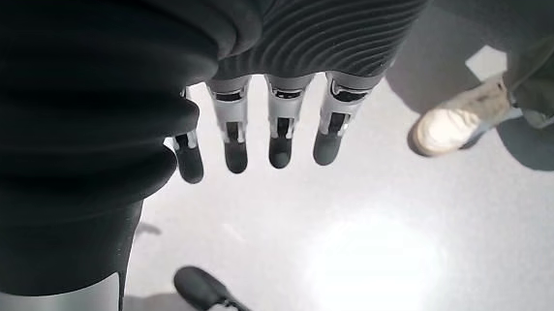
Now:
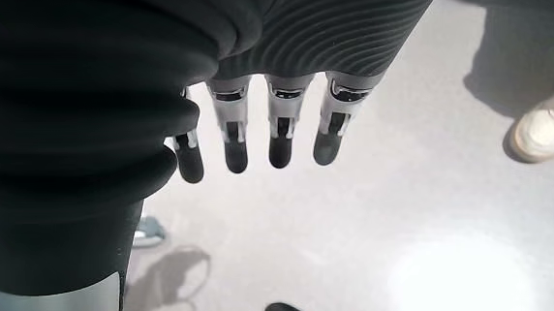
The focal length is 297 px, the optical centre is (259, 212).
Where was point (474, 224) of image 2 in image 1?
[373, 206]
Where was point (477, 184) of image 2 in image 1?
[381, 170]
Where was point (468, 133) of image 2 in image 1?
[381, 122]
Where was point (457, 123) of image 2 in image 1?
[374, 112]
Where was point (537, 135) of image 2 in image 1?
[434, 131]
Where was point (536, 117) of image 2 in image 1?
[437, 115]
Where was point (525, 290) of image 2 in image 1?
[405, 266]
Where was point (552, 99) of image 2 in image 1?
[452, 100]
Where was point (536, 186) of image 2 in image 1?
[427, 177]
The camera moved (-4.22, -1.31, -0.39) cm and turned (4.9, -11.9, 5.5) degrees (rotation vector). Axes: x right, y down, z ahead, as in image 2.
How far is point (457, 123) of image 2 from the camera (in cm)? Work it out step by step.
Match in image 1: (374, 112)
Lens distortion: small
Corrected for the turn = (374, 112) rotated by (-4.9, 11.9, -5.5) degrees = (437, 116)
Parallax in x = 437 − 457 = -20 px
Pixels from centre = 437 − 259 = 178 px
Depth = (focal length × move right − pixels from centre × move ahead) ÷ parallax = (297 × (-4.22) − 178 × (-0.39)) ÷ (-20) = (-1253.34 − (-69.42)) ÷ (-20) = -1183.92 ÷ (-20) = 59.2 cm
